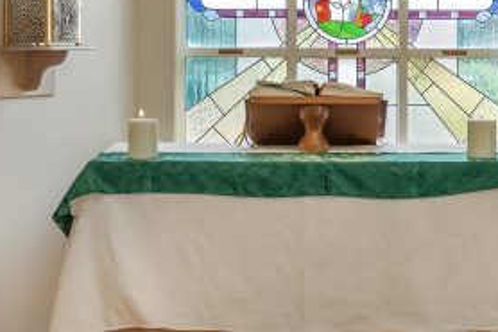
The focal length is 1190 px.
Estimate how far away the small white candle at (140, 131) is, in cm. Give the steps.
Endpoints: (141, 108), (141, 159)
Physical size ≈ 15.9 cm
Apparent size = 159 − 108 = 51 px
Depth = focal length × physical size ÷ apparent size = 1190 × 15.9 ÷ 51 = 371.0 cm
